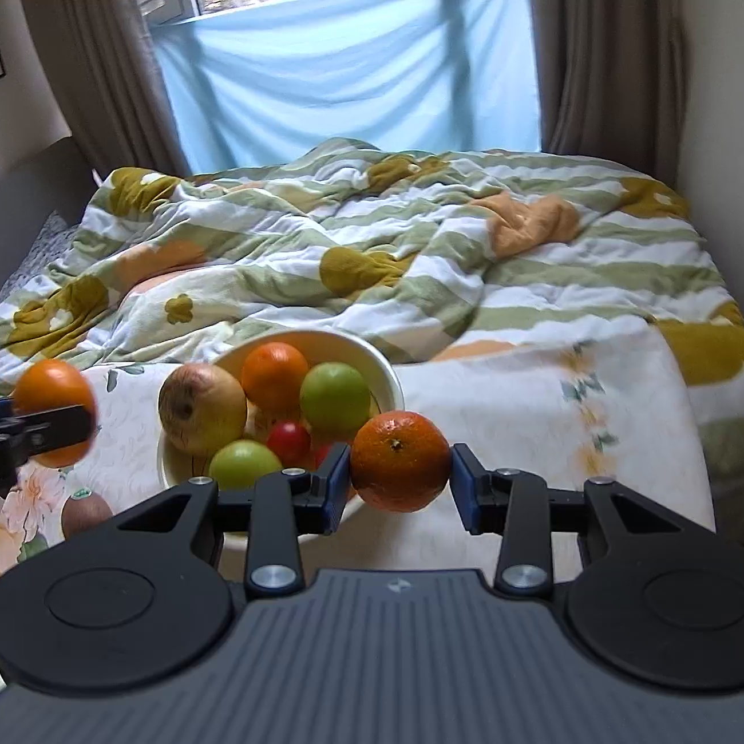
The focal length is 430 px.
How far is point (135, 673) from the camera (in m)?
0.032
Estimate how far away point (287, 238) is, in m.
0.847
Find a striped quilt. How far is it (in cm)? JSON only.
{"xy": [488, 254], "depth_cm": 73.6}
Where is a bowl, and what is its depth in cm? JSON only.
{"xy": [320, 347], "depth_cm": 36.0}
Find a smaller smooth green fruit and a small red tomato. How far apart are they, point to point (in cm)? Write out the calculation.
Smaller smooth green fruit: pixel (335, 396), depth ≈ 29.5 cm
Small red tomato: pixel (288, 440), depth ≈ 29.0 cm
Gap in the image plane ≈ 4.6 cm
Depth gap = 29.5 − 29.0 = 0.5 cm
Straight-line distance = √(gap in the image plane² + depth gap²) = √(4.6² + 0.5²) = 4.6 cm
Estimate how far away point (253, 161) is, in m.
1.439
